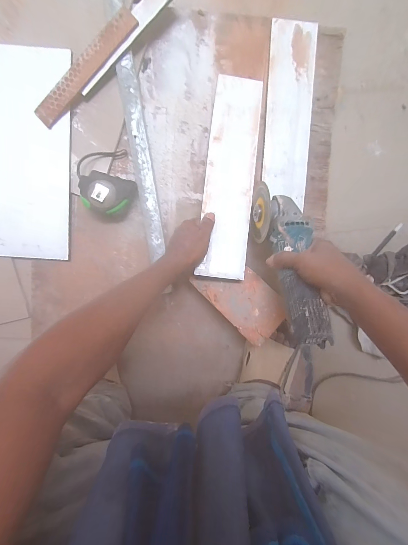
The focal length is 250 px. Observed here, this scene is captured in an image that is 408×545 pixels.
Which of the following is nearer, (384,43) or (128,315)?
(128,315)

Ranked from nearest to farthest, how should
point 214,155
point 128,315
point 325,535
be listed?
point 325,535
point 128,315
point 214,155

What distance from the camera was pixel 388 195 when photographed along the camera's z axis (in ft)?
1.796

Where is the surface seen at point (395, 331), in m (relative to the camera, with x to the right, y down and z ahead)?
(0.211, 0.065, 0.274)

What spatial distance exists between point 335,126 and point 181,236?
0.416 meters

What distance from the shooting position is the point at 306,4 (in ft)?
1.748

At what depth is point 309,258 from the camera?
33.9 centimetres

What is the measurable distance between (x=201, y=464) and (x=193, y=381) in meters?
0.337

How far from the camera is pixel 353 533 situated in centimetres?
17.8

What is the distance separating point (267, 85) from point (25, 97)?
459mm

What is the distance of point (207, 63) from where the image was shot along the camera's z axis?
492mm

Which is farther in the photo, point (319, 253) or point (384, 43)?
point (384, 43)

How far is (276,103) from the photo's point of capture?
1.627ft

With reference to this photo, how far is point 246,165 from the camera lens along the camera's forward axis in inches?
18.52

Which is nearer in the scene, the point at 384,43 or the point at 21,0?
the point at 21,0

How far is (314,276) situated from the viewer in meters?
0.337

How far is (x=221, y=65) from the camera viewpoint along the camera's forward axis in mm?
493

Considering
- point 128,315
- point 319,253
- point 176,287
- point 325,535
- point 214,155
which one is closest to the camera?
point 325,535

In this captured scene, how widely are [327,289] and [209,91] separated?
445 millimetres

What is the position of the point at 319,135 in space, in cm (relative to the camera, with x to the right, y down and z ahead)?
(23.9, -28.3, 51.7)

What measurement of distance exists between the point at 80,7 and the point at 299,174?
53.0cm

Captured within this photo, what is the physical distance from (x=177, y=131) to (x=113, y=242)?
260 mm

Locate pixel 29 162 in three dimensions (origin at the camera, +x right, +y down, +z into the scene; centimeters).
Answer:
(-34.2, -21.5, 48.7)
